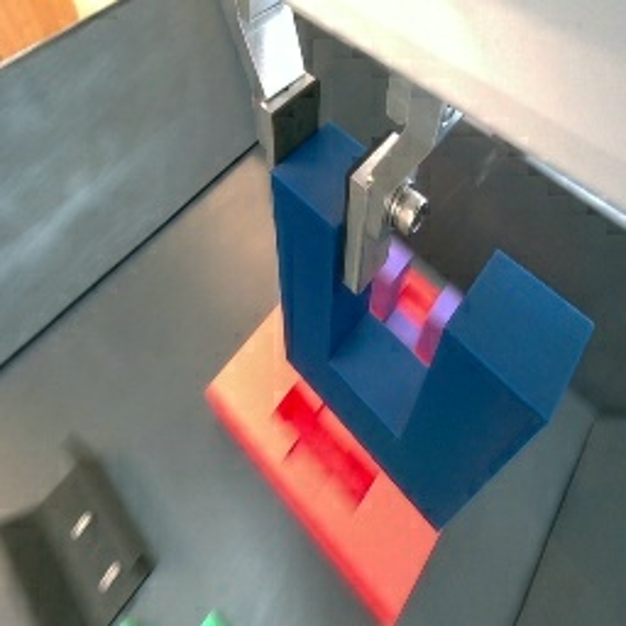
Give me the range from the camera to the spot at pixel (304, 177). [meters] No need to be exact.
Maybe 0.13 meters.
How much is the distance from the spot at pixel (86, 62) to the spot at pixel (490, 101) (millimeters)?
roughly 568 millimeters
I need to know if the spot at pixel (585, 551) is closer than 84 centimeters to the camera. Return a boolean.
true
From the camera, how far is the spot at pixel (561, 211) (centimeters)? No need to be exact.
Maybe 35 centimeters.
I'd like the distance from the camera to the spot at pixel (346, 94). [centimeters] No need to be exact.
Somewhere near 48 centimeters.
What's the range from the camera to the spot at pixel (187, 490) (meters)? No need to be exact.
It's 0.39 meters away.
